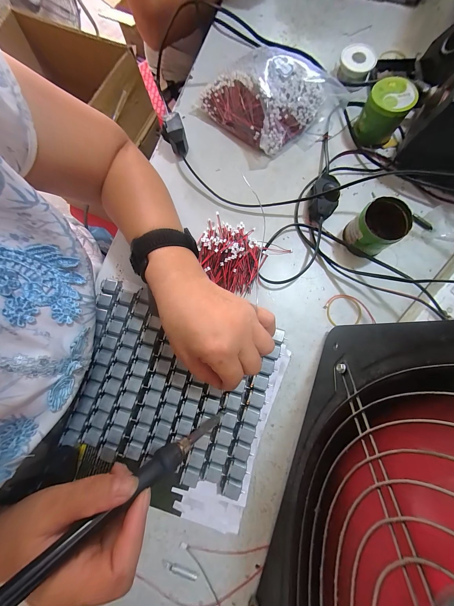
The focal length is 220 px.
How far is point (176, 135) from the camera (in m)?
0.313
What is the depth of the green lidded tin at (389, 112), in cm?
31.3
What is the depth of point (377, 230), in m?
0.259
